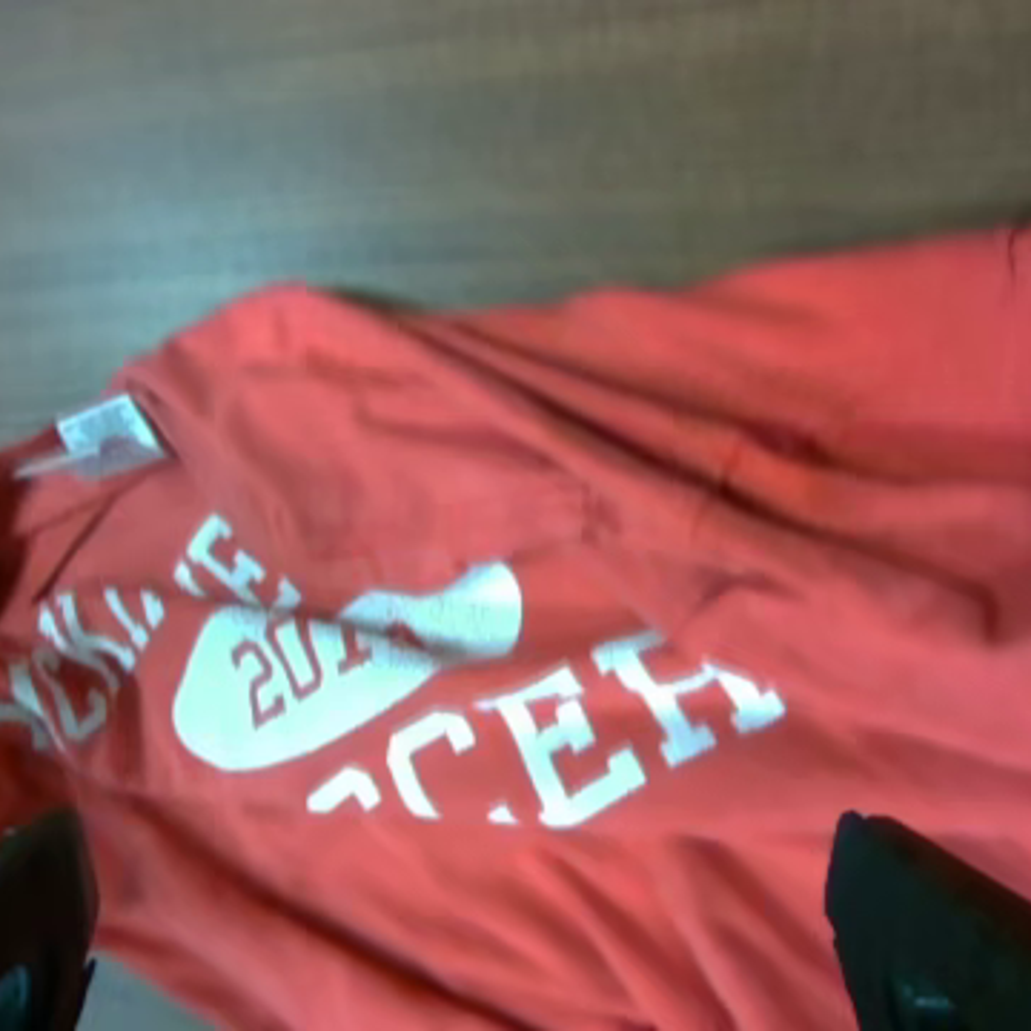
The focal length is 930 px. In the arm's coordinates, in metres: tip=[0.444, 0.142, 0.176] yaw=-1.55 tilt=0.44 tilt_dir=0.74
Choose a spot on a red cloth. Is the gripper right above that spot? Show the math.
Red cloth: pixel (620, 577)
Where the gripper would land: (673, 576)
Gap right in the picture ≈ -0.015 m
Gap up in the picture ≈ -0.002 m
Picture right, in the arm's axes = (cos(yaw), sin(yaw)) = (cos(-1.55), sin(-1.55)) = (0.021, -1.000)
Picture up, in the arm's axes = (-sin(yaw), cos(yaw)) = (1.000, 0.021)
Move = gap right * picture right + gap up * picture up = -0.015 * (0.021, -1.000) + (-0.002) * (1.000, 0.021) = (-0.002, 0.015) m
New position = tip + move = (0.444, 0.142) + (-0.002, 0.015) = (0.442, 0.157) m
Distance to move = sqrt((-0.002)^2 + 0.015^2) = 0.015 m
Lined up (within 0.02 m)? 0.015 < 0.02, so yes
